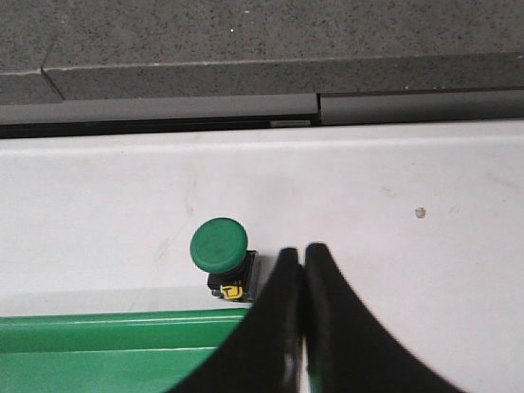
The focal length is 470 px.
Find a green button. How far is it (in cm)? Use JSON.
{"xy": [220, 241], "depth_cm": 30.4}
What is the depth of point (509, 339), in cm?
33.3
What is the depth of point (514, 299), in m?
0.348
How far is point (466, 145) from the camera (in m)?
0.424
